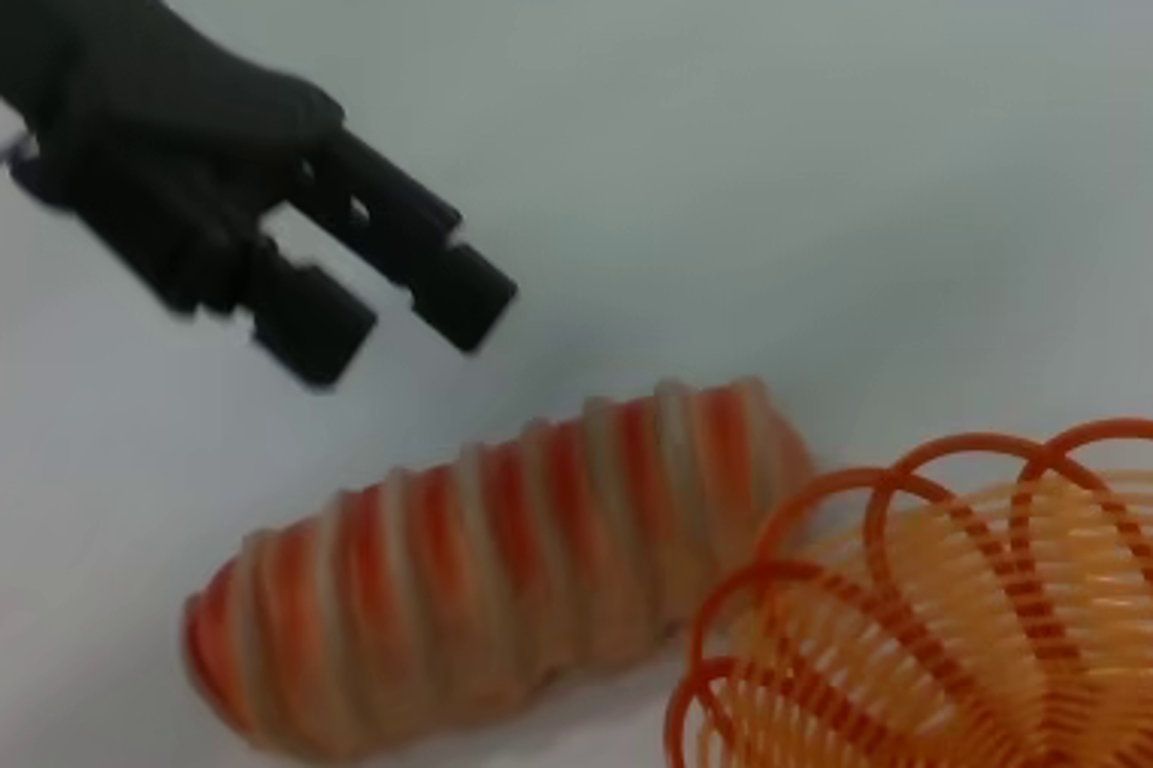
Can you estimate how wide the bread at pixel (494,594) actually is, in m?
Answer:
0.054
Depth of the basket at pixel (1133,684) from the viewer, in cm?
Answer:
34.7
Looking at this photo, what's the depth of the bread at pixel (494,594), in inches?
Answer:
15.7
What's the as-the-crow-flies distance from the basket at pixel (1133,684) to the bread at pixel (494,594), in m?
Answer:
0.133
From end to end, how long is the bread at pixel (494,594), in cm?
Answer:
14.2
